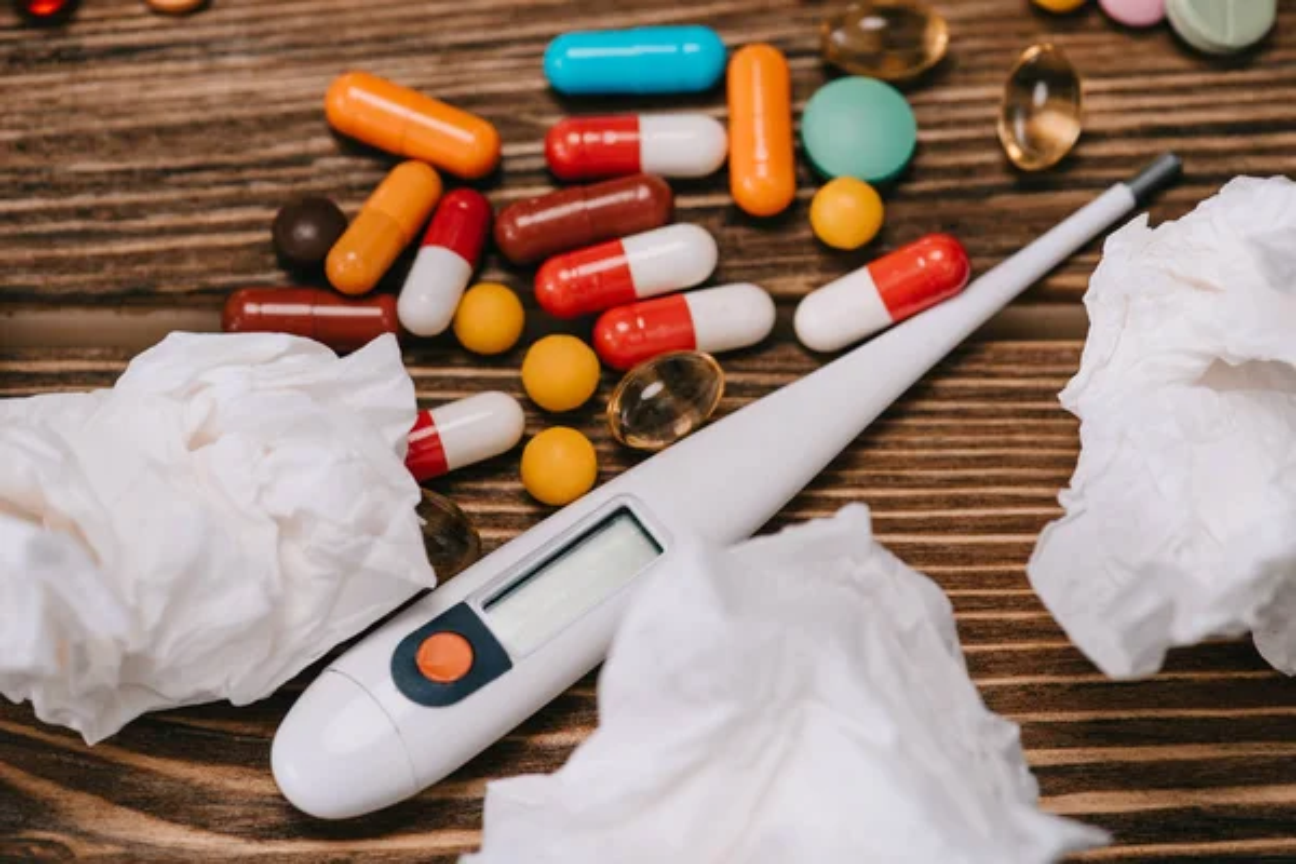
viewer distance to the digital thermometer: 9 in
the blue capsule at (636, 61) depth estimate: 10 in
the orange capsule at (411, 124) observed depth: 10 in
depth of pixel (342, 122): 10 in
